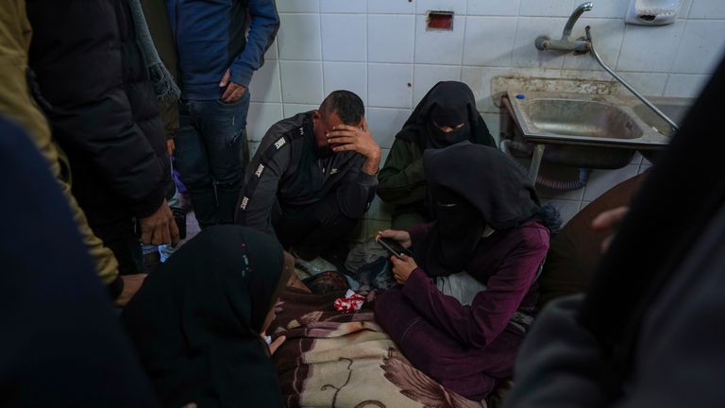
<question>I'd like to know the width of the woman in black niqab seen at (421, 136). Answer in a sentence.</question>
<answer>I'd say 0.43 m.</answer>
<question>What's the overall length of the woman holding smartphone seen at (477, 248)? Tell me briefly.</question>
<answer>Approximately 0.77 m.</answer>
